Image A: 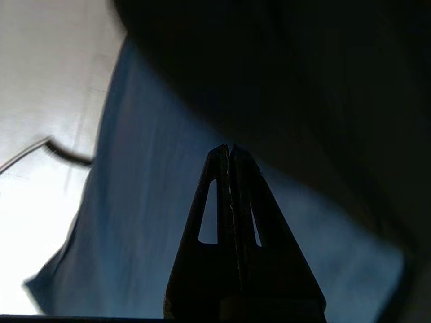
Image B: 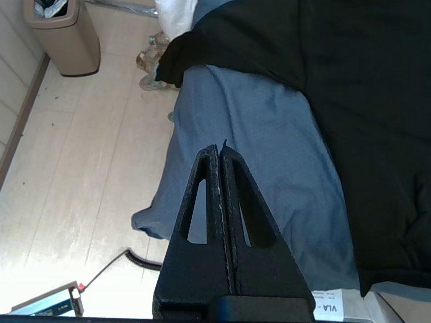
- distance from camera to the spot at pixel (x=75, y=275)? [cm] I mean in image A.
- In camera coordinates, the spot at pixel (x=75, y=275) has a depth of 27.8 cm.
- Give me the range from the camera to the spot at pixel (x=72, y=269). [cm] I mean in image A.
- The picture puts the spot at pixel (x=72, y=269) at a depth of 28.1 cm.
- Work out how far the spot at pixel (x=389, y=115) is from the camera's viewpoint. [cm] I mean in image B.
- The estimated depth of the spot at pixel (x=389, y=115) from the camera is 54.4 cm.
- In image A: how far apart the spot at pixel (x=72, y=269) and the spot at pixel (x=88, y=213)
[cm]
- The actual distance between the spot at pixel (x=72, y=269) and the spot at pixel (x=88, y=213) is close to 7.0 cm.
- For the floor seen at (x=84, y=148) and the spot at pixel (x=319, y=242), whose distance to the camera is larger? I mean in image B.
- Comparing the spot at pixel (x=319, y=242) and the floor seen at (x=84, y=148), the more distant object is the floor seen at (x=84, y=148).
